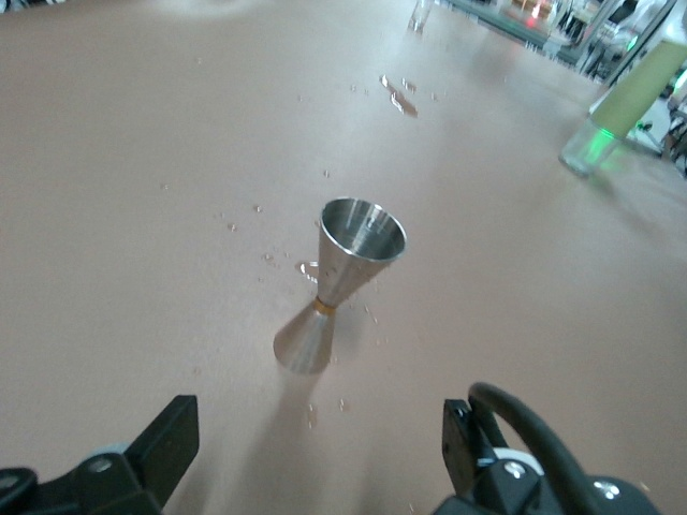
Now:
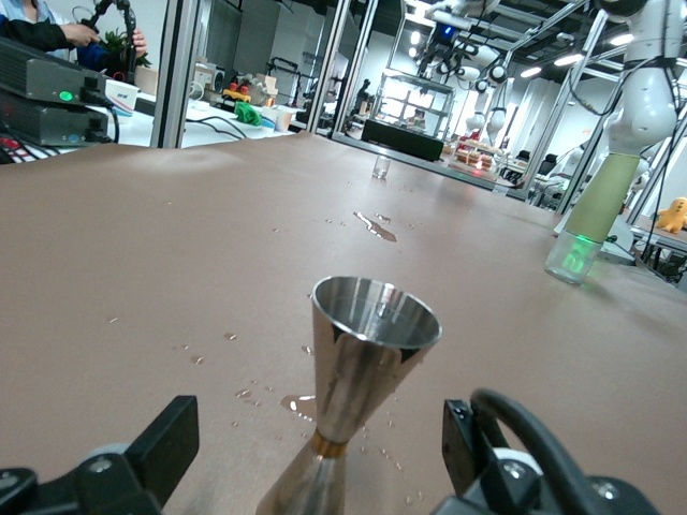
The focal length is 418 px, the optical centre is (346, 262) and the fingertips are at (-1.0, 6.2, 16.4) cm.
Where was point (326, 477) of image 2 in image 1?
[321, 326]
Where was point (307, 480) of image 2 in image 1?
[308, 325]
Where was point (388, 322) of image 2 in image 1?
[373, 232]
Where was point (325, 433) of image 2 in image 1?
[322, 299]
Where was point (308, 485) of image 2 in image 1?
[308, 329]
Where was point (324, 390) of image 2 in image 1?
[322, 275]
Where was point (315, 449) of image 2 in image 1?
[315, 307]
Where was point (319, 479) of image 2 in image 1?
[316, 326]
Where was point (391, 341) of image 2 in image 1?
[369, 253]
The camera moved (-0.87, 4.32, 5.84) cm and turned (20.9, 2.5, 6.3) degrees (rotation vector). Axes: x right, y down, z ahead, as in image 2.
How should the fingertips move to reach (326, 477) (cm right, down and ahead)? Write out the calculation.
Same point in image 1: (321, 326)
Lens distortion: small, but the shift is too small to rely on once the turn is undone
Depth by eye ≈ 16.7 cm
Right of the camera = (x − centre x) × depth / focal length = (326 − 346) × 16.7 / 418 = -0.8 cm
Down from the camera = (y − centre y) × depth / focal length = (477 − 262) × 16.7 / 418 = 8.6 cm
Offset = (right, down, depth) − fingertips = (-0.8, 8.6, 16.7) − (-1.0, 6.2, 16.4) = (0.2, 2.4, 0.3) cm
Between the fingers? no
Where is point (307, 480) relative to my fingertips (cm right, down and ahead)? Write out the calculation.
Same point in image 1: (308, 325)
Lens distortion: small
Without the rotation = (308, 325) rotated by (-20.9, -2.5, -6.3) degrees = (300, 504)
Parallax in y = 504 − 480 = 24 px
Pixels from centre = 504 − 262 = 242 px
Depth = (focal length × move down − pixels from centre × move ahead) / parallax = (418 × 4.32 − 242 × 5.84) / 24 = (1805.76 − 1413.28) / 24 = 392.48 / 24 = 16.4 cm
Right of the camera = (x − centre x) × depth / focal length = (307 − 346) × 16.4 / 418 = -1.5 cm
Down from the camera = (y − centre y) × depth / focal length = (480 − 262) × 16.4 / 418 = 8.6 cm
Offset = (right, down, depth) − fingertips = (-1.5, 8.6, 16.4) − (-1.0, 6.2, 16.4) = (-0.5, 2.4, 0.0) cm
Between the fingers? no
